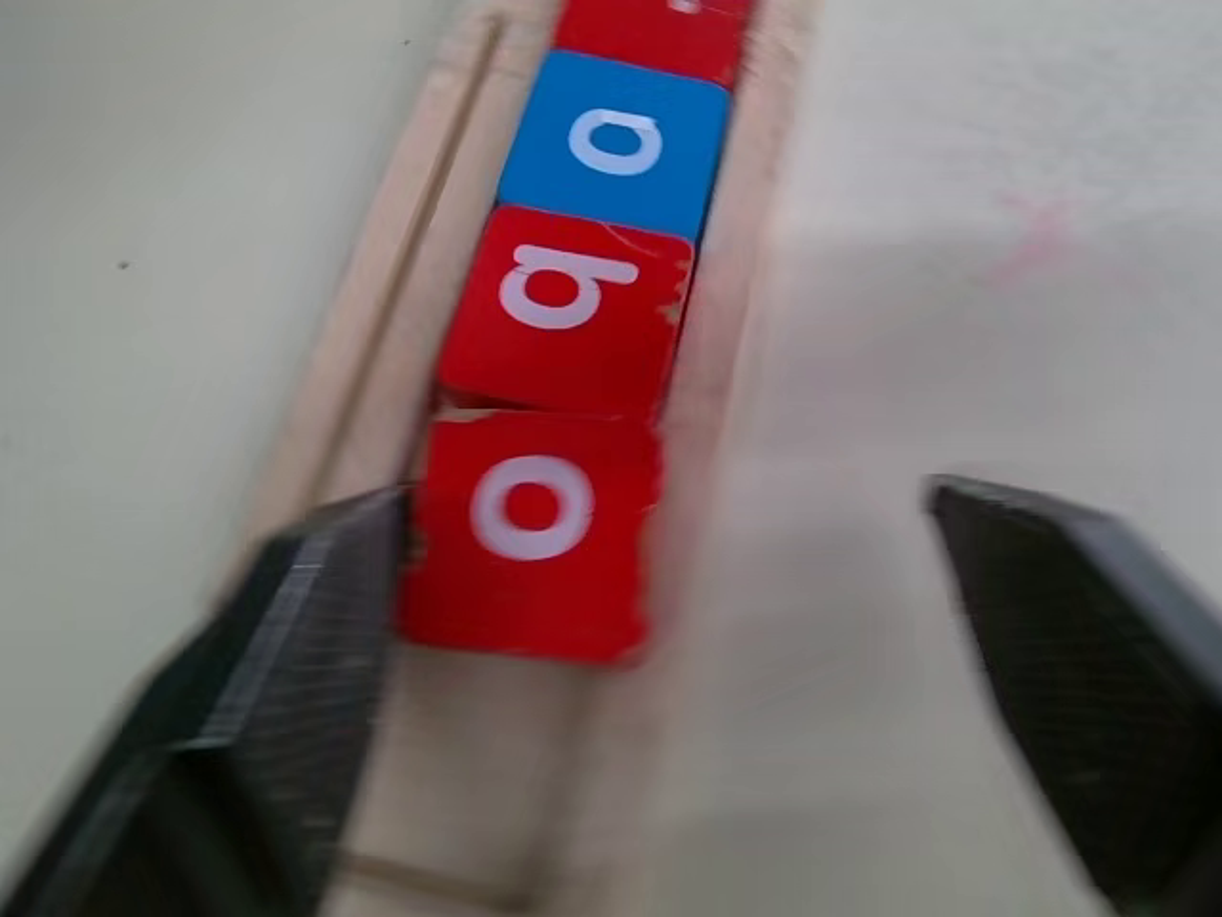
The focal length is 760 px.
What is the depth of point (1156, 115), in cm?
13.5
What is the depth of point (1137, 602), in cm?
6.4
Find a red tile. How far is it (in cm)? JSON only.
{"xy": [531, 501], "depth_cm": 10.1}
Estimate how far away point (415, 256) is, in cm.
12.1
